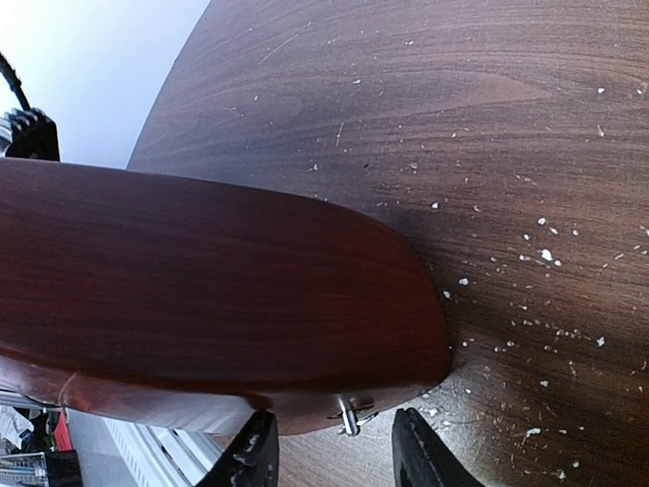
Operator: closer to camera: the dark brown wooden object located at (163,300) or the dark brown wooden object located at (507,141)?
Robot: the dark brown wooden object located at (163,300)
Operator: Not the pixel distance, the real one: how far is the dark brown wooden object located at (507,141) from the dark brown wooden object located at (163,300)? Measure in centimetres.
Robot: 16.2 cm
